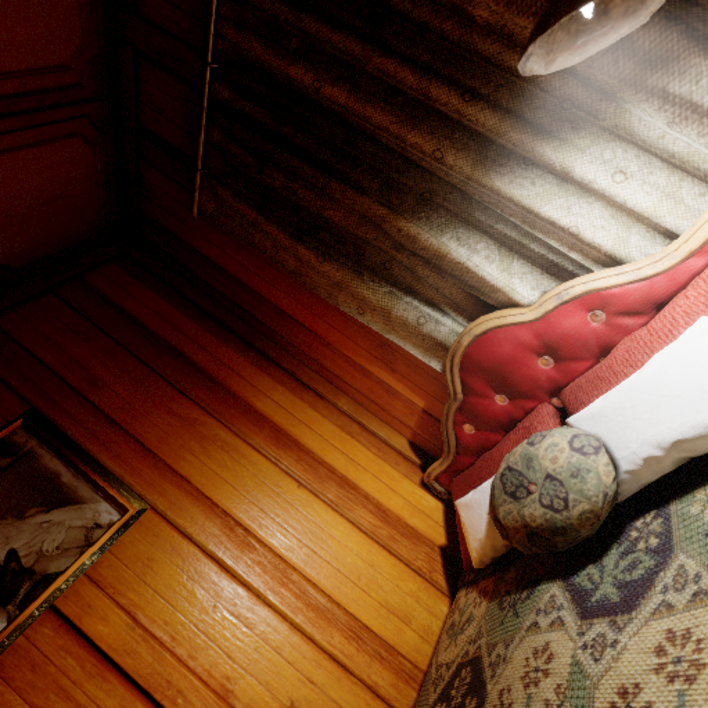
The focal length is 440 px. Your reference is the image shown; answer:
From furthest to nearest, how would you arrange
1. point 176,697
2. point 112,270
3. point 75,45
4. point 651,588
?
point 112,270 → point 75,45 → point 176,697 → point 651,588

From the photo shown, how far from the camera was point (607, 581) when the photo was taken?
1060mm

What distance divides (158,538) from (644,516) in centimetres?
152

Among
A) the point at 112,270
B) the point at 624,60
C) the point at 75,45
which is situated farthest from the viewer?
the point at 112,270

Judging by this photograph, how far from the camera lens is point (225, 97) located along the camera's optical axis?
1588mm

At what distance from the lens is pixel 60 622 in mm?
1315

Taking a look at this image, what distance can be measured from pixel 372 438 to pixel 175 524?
984 mm

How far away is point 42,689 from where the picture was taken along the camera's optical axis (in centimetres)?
121

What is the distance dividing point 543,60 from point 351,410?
165 cm

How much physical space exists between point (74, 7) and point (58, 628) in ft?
7.11

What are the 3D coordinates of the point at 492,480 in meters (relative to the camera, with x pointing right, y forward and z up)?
(0.46, 1.52, -0.43)

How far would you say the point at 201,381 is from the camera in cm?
206

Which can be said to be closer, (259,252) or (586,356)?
(586,356)

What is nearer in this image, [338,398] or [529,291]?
[529,291]

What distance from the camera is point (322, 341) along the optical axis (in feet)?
7.17

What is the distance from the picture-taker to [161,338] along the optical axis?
213cm

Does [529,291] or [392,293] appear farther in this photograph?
[392,293]

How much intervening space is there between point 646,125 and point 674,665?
1.14 m

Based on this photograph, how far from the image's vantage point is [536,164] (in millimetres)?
1301

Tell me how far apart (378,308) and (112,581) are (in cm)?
136

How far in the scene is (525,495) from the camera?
1292 mm

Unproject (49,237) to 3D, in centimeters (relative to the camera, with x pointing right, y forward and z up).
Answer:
(-148, 205, 56)

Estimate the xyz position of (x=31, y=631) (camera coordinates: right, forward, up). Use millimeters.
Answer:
(-1000, 1277, -859)
